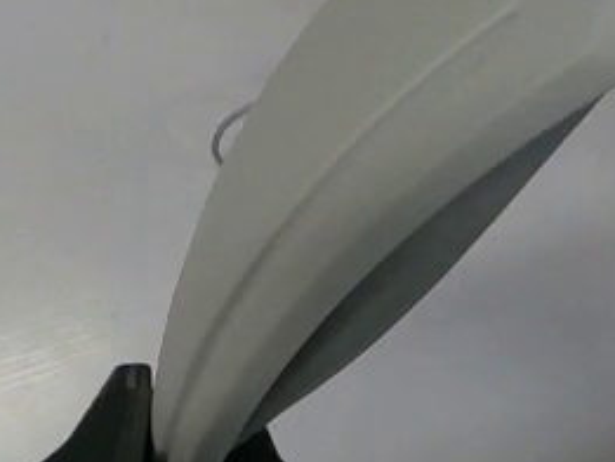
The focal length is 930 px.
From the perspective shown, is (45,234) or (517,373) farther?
(517,373)

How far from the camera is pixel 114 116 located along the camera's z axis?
0.555 meters

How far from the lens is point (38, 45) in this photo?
1.819 feet

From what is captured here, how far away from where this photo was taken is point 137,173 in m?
0.551

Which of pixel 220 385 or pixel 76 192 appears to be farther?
pixel 76 192

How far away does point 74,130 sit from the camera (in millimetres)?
549

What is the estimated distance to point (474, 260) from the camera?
1.898 feet

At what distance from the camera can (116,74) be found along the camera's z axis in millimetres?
560

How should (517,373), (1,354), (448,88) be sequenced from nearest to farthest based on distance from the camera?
(448,88) → (1,354) → (517,373)

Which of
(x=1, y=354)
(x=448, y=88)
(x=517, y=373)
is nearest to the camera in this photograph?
(x=448, y=88)

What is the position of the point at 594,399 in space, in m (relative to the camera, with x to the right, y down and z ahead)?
(0.175, 0.104, 0.577)

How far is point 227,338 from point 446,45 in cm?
3.5

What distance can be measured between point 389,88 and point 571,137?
0.543 m

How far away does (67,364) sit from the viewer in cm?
52.3

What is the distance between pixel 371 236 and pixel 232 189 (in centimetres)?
2.5

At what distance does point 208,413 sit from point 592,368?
20.57 inches

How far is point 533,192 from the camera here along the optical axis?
1.950 feet

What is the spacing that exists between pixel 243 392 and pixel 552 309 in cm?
51.4

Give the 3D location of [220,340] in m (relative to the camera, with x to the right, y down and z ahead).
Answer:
(-0.009, 0.011, 0.094)

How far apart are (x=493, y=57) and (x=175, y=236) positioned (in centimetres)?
47.5

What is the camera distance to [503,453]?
1.838ft

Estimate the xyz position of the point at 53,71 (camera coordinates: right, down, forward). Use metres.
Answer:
(-0.154, -0.096, 0.553)
